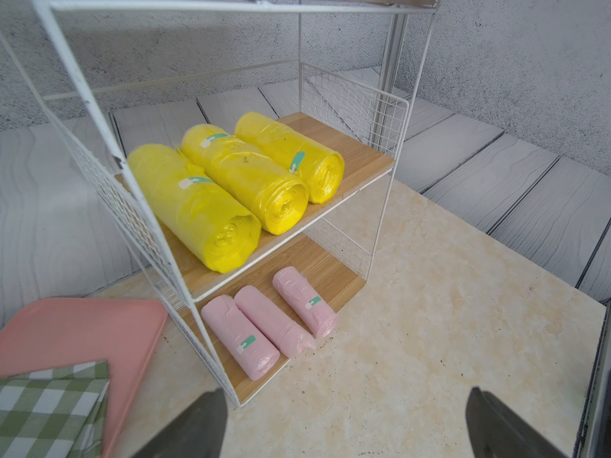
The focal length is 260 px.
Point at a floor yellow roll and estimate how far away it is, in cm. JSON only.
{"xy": [210, 221], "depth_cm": 19.2}
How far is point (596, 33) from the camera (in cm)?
45.8
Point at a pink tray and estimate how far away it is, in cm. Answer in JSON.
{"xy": [61, 331], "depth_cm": 40.1}
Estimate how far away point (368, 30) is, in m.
0.627
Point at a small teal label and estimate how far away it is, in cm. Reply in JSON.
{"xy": [299, 154], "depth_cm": 26.1}
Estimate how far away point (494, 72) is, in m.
0.578
